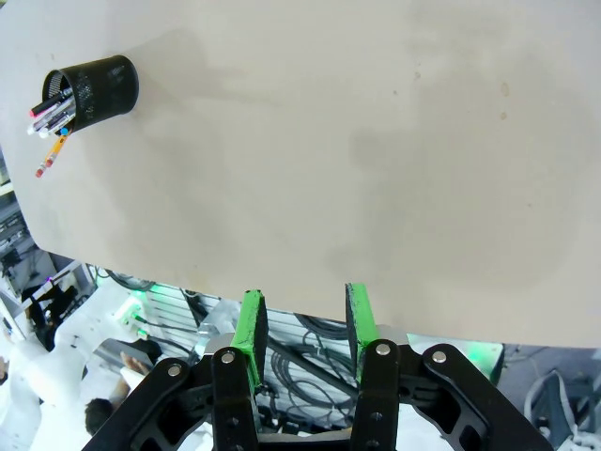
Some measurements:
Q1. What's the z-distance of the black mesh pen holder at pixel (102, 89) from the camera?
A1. 0.296 m.

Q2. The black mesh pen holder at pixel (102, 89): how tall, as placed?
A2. 0.098 m.

